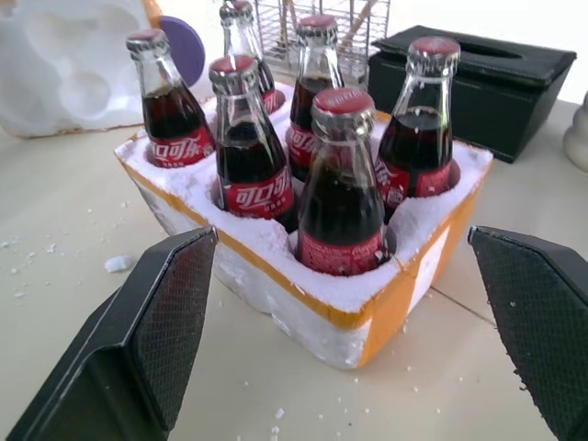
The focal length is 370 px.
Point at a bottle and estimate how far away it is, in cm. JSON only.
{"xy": [176, 126], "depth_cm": 27.3}
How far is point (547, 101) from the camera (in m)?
0.412
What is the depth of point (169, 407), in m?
0.068
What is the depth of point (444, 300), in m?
0.289
